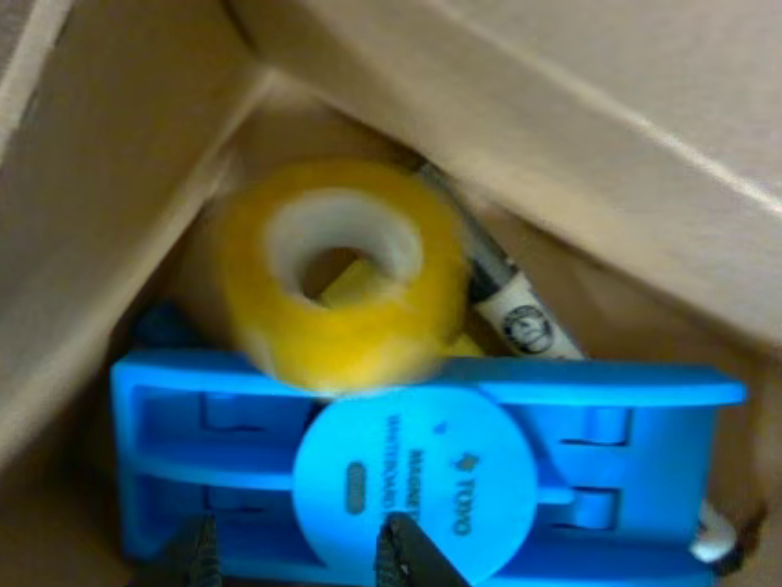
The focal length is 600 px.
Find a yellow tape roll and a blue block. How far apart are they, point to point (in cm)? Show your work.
Yellow tape roll: pixel (333, 203), depth ≈ 13.3 cm
Blue block: pixel (536, 456), depth ≈ 13.6 cm
Difference across the image ≈ 7.4 cm
Depth difference = 13.6 - 13.3 = 0.3 cm
Straight-line distance = sqrt(difference across the image^2 + depth difference^2) = sqrt(7.4^2 + 0.3^2) = 7.4 cm
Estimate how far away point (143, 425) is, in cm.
14.9
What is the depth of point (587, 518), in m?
0.143
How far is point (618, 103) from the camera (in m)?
0.066
